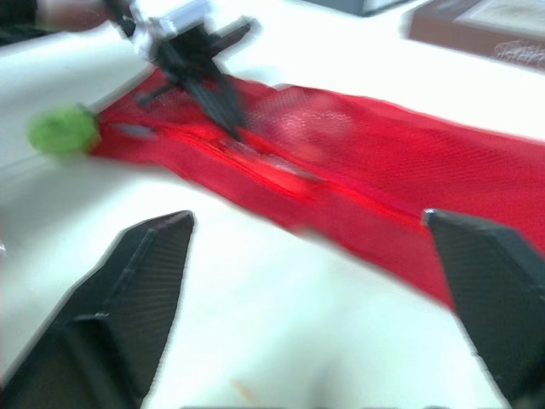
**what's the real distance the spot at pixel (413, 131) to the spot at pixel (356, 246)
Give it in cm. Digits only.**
13.1

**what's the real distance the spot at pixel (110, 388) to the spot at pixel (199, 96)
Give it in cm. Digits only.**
25.8

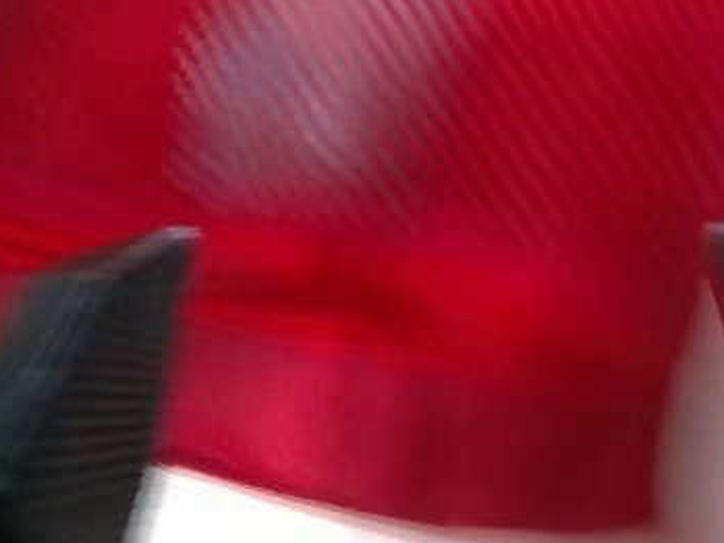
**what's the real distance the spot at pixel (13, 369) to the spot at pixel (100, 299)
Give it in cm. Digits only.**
1.0

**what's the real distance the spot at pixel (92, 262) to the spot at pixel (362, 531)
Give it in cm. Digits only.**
10.4

